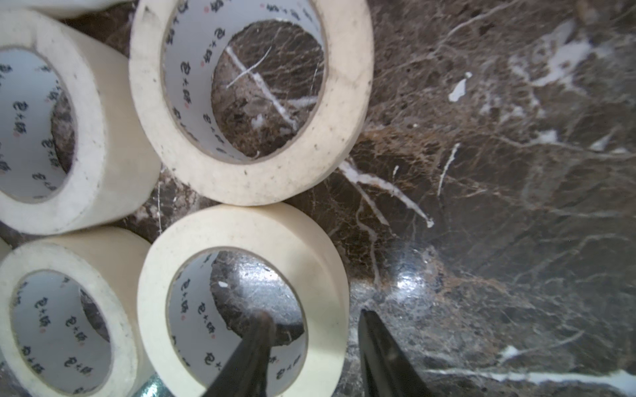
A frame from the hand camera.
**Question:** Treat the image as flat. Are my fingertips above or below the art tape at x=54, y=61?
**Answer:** below

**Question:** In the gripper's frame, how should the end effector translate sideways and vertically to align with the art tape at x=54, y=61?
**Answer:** 139 mm left; 95 mm up

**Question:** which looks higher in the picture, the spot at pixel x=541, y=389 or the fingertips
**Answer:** the fingertips

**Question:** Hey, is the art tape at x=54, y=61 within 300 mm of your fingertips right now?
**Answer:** yes

